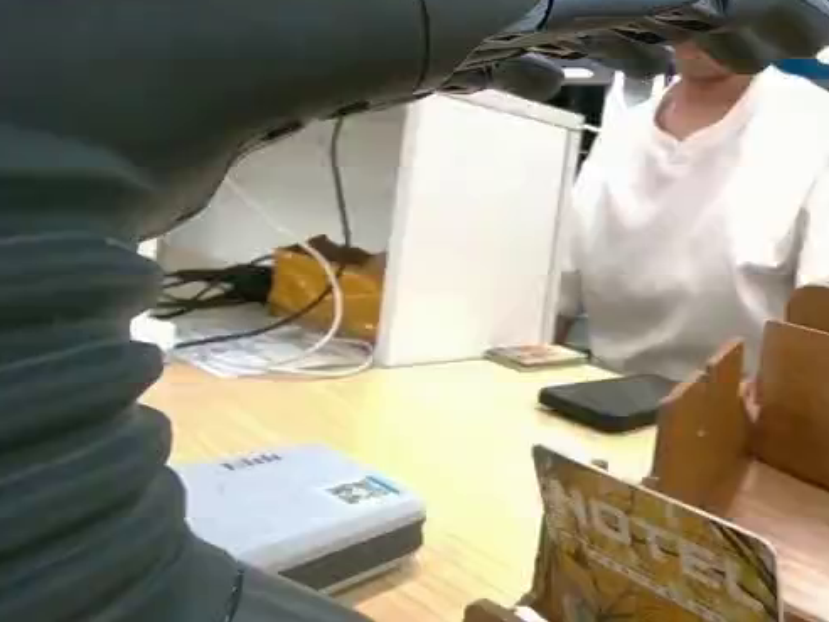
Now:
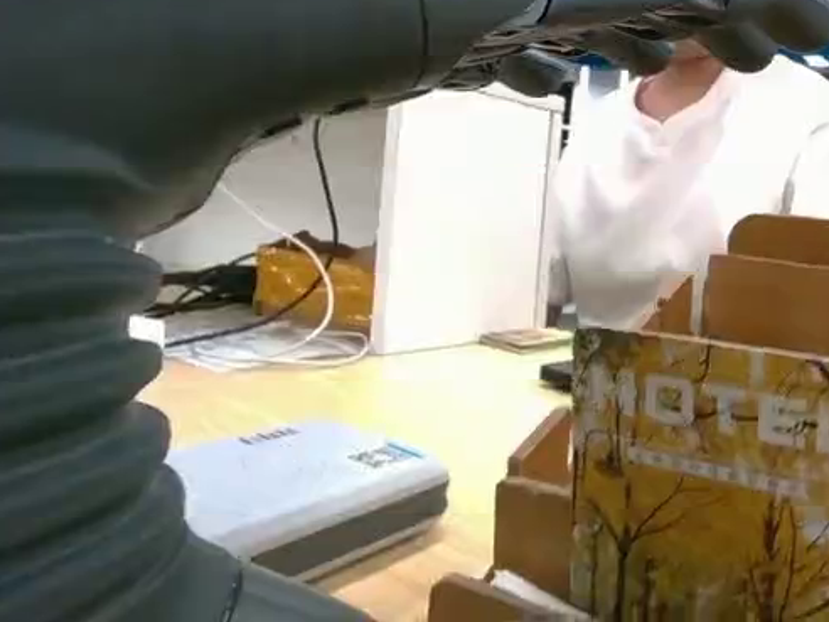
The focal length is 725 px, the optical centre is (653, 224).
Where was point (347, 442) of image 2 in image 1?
[328, 473]
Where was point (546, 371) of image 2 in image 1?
[545, 395]
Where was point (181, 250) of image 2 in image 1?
[204, 246]
